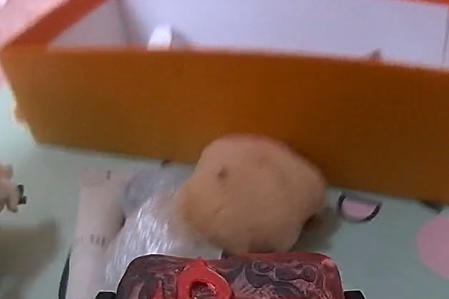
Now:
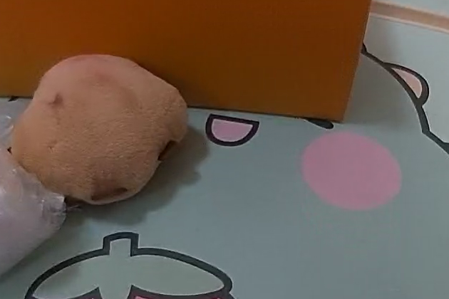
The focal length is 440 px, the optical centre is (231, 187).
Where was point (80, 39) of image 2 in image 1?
[237, 122]
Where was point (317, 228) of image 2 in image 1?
[423, 295]
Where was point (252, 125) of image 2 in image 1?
[376, 205]
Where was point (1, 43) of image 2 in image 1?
[164, 115]
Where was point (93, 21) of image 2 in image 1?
[251, 108]
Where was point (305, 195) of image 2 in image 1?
[415, 267]
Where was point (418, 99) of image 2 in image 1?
out of view
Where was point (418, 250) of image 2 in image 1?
out of view
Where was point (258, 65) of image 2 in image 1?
[385, 156]
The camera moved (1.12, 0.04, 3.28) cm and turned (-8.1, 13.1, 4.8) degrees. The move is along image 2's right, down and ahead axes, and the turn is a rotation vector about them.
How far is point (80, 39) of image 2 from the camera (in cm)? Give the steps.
In image 1: (237, 122)
Lens distortion: too large to triangulate
Estimated depth ≈ 14.5 cm
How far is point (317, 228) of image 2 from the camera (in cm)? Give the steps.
In image 1: (423, 295)
Lens distortion: too large to triangulate
Estimated depth ≈ 13.6 cm
